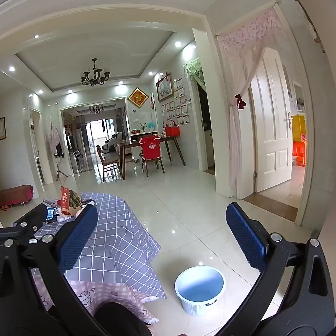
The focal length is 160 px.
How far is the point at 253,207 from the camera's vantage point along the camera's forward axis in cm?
156.8

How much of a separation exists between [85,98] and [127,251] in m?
4.82

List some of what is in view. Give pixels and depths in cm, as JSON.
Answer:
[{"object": "light blue bin", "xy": [200, 287], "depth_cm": 73.8}]

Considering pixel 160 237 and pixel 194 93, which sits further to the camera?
pixel 194 93

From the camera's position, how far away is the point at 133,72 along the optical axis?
3.74 meters

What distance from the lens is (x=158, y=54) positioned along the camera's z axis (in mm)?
2694

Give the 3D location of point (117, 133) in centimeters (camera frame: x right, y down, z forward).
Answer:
(-170.6, -116.3, 510.0)

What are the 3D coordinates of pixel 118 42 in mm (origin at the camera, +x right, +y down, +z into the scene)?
(-888, -2253, 2127)

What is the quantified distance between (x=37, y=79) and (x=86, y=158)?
3034mm

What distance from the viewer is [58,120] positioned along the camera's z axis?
3718 mm

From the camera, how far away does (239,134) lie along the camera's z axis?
62.73 inches

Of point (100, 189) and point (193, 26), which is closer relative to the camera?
point (193, 26)

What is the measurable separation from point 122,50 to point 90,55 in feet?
2.14

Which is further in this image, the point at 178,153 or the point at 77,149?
the point at 77,149

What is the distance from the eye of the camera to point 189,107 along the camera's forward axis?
9.644 ft

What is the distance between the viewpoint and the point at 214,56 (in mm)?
1446

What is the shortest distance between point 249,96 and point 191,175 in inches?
70.31

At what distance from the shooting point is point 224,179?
193.1 centimetres
